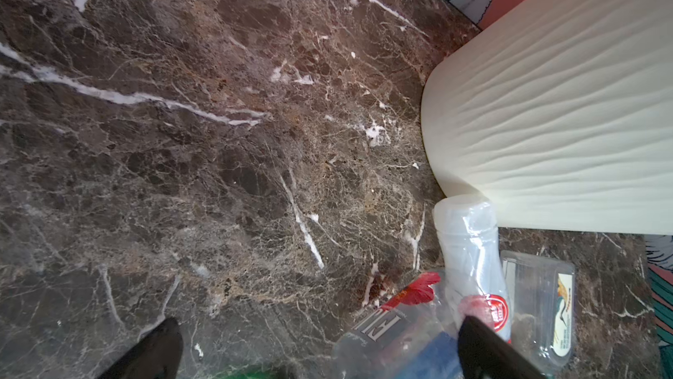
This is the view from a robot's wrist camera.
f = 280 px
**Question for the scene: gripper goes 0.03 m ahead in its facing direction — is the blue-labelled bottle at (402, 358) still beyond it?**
Yes.

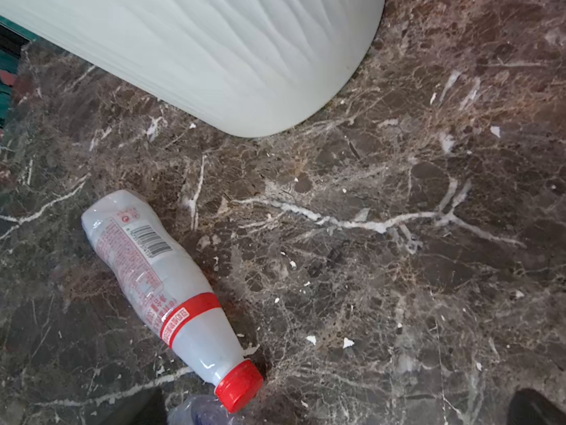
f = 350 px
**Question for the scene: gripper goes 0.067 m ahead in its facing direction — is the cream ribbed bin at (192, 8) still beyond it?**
Yes.

